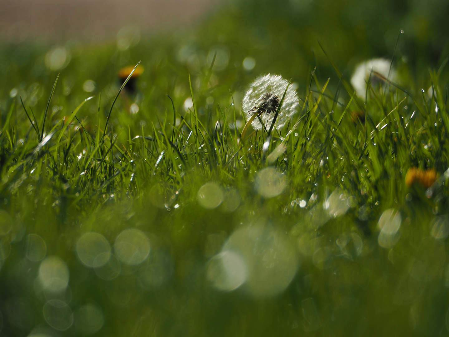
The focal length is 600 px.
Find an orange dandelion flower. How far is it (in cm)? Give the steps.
Pixel: (421, 177)
Edges: (405, 176), (436, 177)
Size in pixels = √((436 − 405)² + (177 − 176)²) = 31 px
True size ≈ 2.8 cm
Distance from the camera = focal length × true size ÷ size in pixels = 600 × 2.8 ÷ 31 = 54.2 cm
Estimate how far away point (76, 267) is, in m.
0.47
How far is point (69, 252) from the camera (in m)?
0.48
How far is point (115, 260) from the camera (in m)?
0.48
